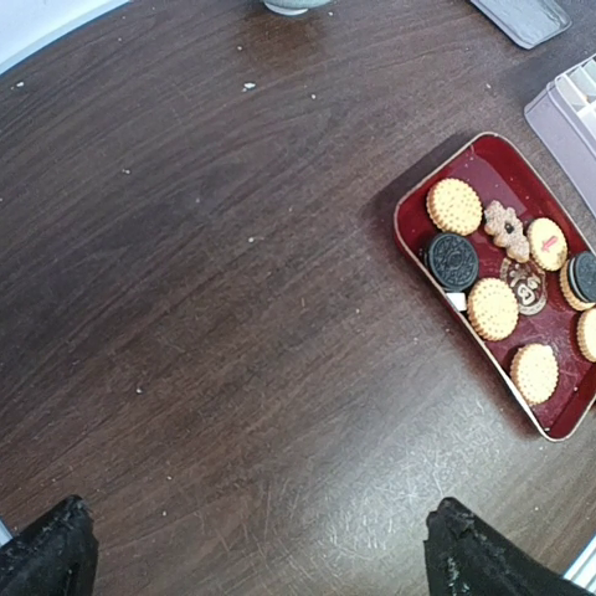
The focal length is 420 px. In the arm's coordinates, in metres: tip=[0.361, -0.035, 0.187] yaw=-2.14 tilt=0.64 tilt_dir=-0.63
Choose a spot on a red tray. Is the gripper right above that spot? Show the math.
Red tray: at (489, 162)
Where the gripper would land: (247, 446)
Offset right in the image ≈ 0.215 m
Offset up in the image ≈ 0.232 m
Image right, in the arm's axes = (cos(yaw), sin(yaw)) = (cos(-2.14), sin(-2.14)) = (-0.539, -0.842)
Image up, in the arm's axes = (-sin(yaw), cos(yaw)) = (0.842, -0.539)
Move = offset right * image right + offset up * image up = 0.215 * (-0.539, -0.842) + 0.232 * (0.842, -0.539) = (0.079, -0.306) m
Target = tip + move = (0.361, -0.035) + (0.079, -0.306) = (0.440, -0.341) m
Distance to move = sqrt(0.079^2 + (-0.306)^2) = 0.316 m
Lined up (within 0.02 m)? 0.316 >= 0.02, so no
